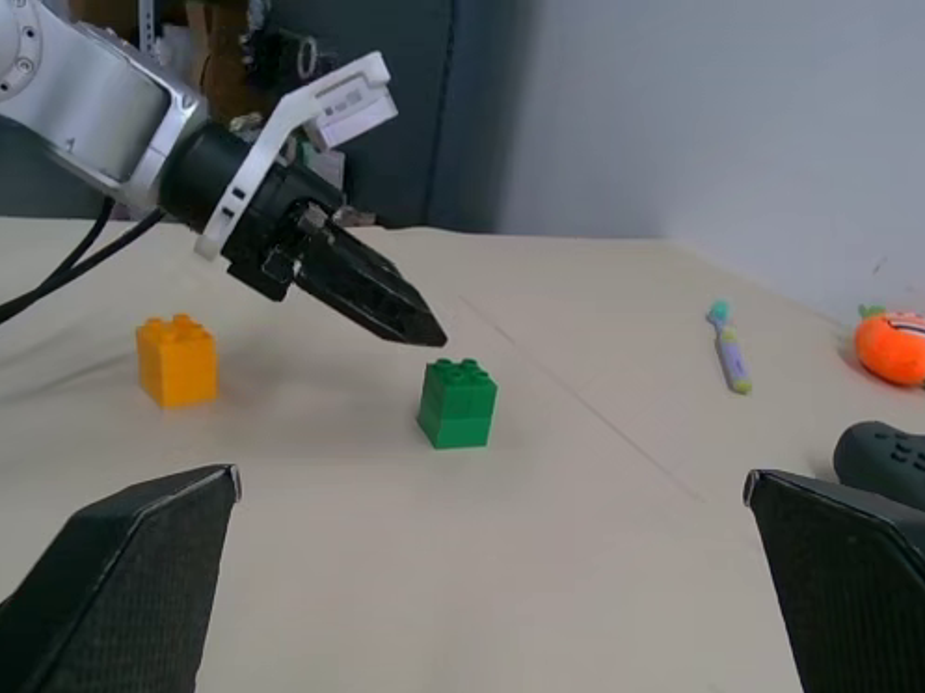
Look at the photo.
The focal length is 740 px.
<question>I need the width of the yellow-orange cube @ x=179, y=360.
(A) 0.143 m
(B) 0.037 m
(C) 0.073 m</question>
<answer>(B) 0.037 m</answer>
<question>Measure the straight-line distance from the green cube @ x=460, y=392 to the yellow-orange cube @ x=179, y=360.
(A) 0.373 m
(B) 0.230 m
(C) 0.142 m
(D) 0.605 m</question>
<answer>(C) 0.142 m</answer>
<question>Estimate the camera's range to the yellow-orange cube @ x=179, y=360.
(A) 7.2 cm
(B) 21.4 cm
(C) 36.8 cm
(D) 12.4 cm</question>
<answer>(C) 36.8 cm</answer>
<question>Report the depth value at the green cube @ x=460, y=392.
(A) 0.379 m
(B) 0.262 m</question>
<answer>(A) 0.379 m</answer>
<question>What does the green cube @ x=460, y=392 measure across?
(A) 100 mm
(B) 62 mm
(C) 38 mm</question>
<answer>(C) 38 mm</answer>
